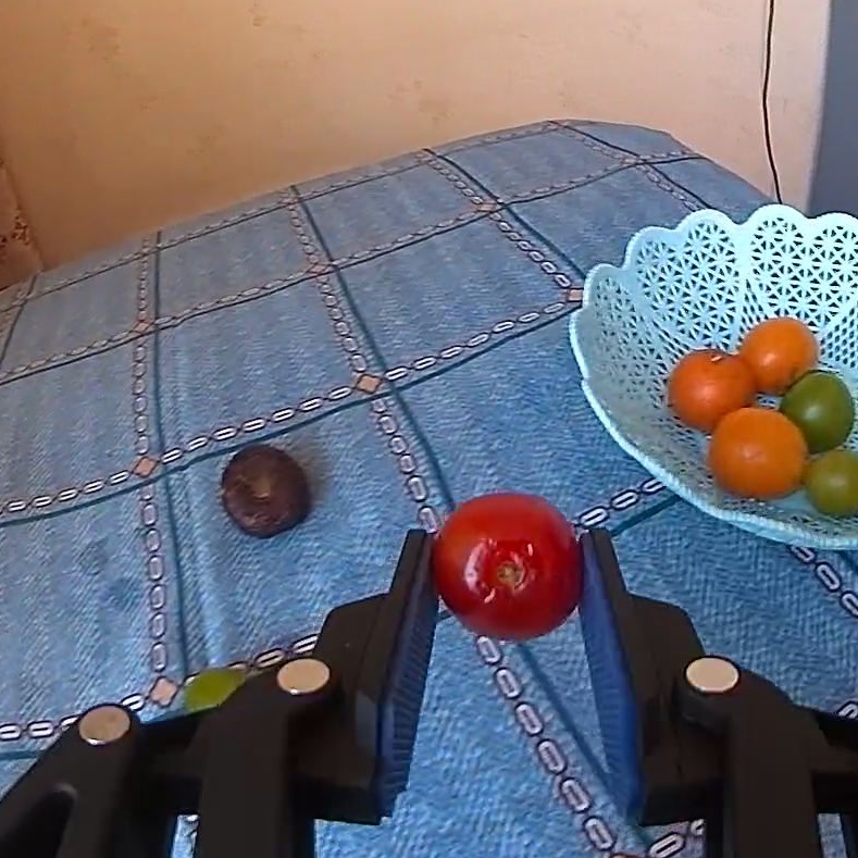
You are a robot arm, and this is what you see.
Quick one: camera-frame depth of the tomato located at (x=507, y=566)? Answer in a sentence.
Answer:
The estimated depth of the tomato located at (x=507, y=566) from the camera is 11.0cm.
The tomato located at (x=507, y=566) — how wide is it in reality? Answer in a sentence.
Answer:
The tomato located at (x=507, y=566) has a width of 2.6cm.
